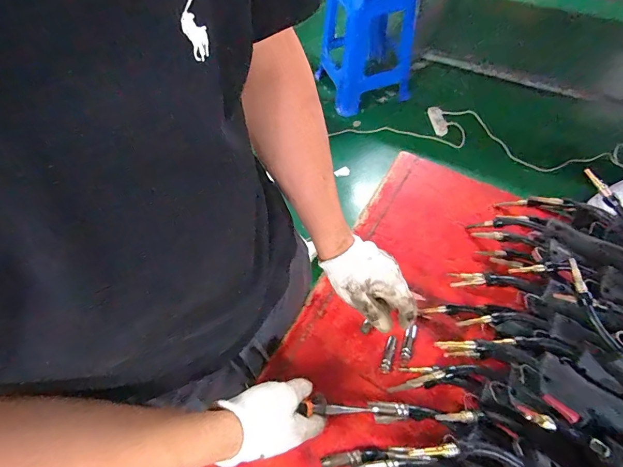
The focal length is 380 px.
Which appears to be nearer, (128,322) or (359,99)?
(128,322)

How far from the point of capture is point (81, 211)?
304mm

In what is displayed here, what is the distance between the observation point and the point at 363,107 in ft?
6.450

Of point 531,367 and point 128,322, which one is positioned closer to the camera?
point 128,322

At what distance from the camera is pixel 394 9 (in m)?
1.668

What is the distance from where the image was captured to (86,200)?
0.304m

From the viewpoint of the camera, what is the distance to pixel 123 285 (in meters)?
0.318

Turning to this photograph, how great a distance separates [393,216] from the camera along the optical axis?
27.86 inches

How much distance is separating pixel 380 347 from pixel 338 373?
2.86 inches

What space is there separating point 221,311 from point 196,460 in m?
0.141

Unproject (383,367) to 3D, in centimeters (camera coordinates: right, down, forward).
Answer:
(10.4, 19.4, 54.9)

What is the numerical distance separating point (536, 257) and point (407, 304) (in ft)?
0.743

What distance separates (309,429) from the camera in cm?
44.7

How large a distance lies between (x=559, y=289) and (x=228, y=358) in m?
0.447

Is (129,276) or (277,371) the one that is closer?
(129,276)

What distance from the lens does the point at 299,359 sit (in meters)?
0.566

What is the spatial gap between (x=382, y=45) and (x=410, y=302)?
5.231 feet

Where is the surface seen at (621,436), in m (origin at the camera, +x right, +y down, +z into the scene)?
(0.332, 0.218, 0.407)

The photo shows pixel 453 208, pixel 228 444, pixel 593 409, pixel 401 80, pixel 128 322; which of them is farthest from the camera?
pixel 401 80

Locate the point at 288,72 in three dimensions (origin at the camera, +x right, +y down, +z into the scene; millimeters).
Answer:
(-24, -173, 407)

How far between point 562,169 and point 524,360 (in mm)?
1659

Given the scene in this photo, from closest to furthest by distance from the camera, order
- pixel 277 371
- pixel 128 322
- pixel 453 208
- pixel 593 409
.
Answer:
1. pixel 128 322
2. pixel 593 409
3. pixel 277 371
4. pixel 453 208

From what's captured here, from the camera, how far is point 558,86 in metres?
1.716
